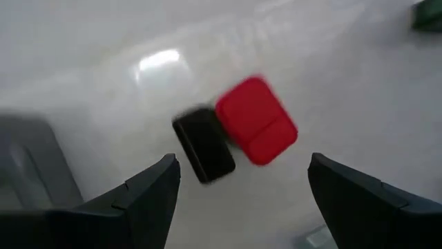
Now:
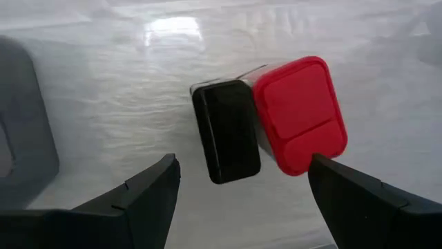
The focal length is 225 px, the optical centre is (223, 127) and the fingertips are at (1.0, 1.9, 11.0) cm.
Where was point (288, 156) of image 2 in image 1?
[254, 152]
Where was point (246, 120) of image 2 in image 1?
[215, 133]
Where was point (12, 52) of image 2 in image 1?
[31, 123]
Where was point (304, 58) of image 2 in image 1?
[246, 79]
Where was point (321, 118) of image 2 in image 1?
[271, 118]
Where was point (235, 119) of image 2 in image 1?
[205, 133]
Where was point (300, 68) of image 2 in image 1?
[244, 86]
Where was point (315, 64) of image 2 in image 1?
[255, 81]
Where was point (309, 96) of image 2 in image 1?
[257, 104]
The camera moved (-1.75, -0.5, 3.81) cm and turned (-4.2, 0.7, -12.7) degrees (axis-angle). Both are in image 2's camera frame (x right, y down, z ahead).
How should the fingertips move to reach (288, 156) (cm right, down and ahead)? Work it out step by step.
Same point in image 1: (254, 152)
Lens distortion: small
Corrected for the turn = (254, 152) rotated by (4.2, -0.7, 12.7) degrees = (247, 141)
Shift in x = 247 - 288 = -41 px
Pixels from centre = 247 - 223 = 24 px
Depth = (focal length * move right - pixels from centre * move ahead) / shift = (225 * (-1.75) - 24 * 3.81) / (-41) = (-393.75 - 91.44) / (-41) = -485.19 / (-41) = 11.8 cm
Right of the camera = (x - centre x) * depth / focal length = (288 - 223) * 11.8 / 225 = 3.4 cm
Down from the camera = (y - centre y) * depth / focal length = (156 - 127) * 11.8 / 225 = 1.5 cm
Offset = (right, down, depth) - fingertips = (3.4, 1.5, 11.8) - (1.0, 1.9, 11.0) = (2.4, -0.4, 0.8) cm
Is that point where the fingertips would close? maybe
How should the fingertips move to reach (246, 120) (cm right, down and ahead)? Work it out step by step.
Same point in image 1: (215, 133)
Lens distortion: small
Corrected for the turn = (215, 133) rotated by (4.2, -0.7, 12.7) degrees = (213, 114)
Shift in x = 213 - 246 = -33 px
Pixels from centre = 213 - 223 = -10 px
Depth = (focal length * move right - pixels from centre * move ahead) / shift = (225 * (-1.75) - (-10) * 3.81) / (-33) = (-393.75 - (-38.1)) / (-33) = -355.65 / (-33) = 10.8 cm
Right of the camera = (x - centre x) * depth / focal length = (246 - 223) * 10.8 / 225 = 1.1 cm
Down from the camera = (y - centre y) * depth / focal length = (120 - 127) * 10.8 / 225 = -0.3 cm
Offset = (right, down, depth) - fingertips = (1.1, -0.3, 10.8) - (1.0, 1.9, 11.0) = (0.1, -2.2, -0.2) cm
Is that point where the fingertips would close? no
